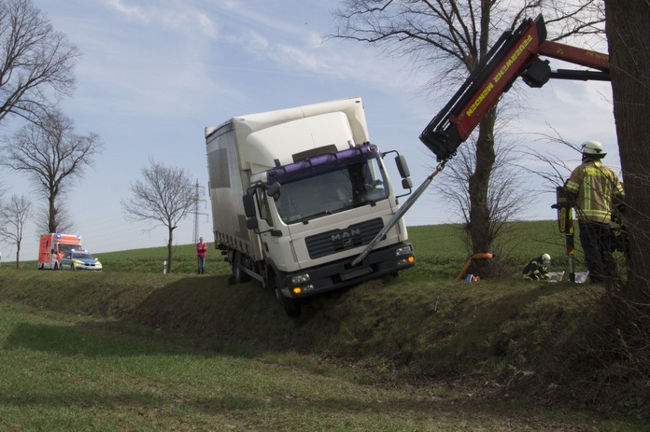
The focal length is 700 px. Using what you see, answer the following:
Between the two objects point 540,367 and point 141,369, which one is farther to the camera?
point 141,369

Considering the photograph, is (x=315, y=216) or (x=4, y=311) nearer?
(x=315, y=216)

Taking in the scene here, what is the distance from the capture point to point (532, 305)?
906 centimetres

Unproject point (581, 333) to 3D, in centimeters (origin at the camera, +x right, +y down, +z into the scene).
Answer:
(280, 128, 761)

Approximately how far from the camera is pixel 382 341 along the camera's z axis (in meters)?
10.9

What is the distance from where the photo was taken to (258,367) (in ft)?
36.0

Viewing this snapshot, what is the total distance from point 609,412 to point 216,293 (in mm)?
12028

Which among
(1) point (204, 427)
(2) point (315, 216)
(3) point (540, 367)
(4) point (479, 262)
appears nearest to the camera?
(1) point (204, 427)

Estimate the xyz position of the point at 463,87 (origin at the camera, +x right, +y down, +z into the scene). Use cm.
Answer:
(226, -210, 1137)

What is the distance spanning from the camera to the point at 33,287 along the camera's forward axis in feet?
90.4

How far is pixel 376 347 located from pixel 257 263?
14.0 feet

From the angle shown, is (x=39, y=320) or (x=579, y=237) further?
(x=39, y=320)

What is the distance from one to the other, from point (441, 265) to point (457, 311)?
22.6 metres

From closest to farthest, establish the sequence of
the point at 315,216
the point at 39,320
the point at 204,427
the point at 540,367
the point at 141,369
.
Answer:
1. the point at 204,427
2. the point at 540,367
3. the point at 141,369
4. the point at 315,216
5. the point at 39,320

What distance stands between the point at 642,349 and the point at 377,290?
616cm

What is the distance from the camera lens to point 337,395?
8516mm

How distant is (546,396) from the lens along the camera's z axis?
292 inches

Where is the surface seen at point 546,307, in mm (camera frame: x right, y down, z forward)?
(2795, 1153, 8793)

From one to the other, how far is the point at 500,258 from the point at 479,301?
23.1 ft

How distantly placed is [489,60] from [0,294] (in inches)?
968

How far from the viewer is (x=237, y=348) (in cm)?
1298

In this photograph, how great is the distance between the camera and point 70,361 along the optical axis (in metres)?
10.9

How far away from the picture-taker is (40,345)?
12.8 meters
